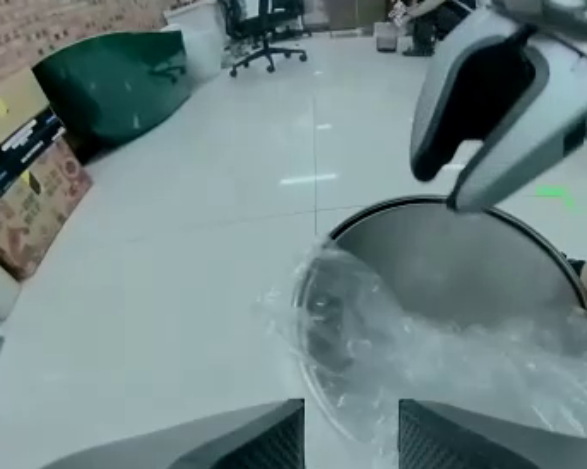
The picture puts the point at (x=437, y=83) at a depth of 14 centimetres.
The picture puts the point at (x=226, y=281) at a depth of 61 centimetres.
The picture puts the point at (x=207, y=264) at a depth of 66 centimetres.
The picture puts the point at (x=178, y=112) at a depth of 175 centimetres.
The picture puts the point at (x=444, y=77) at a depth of 13 centimetres.
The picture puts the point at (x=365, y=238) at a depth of 24 centimetres.
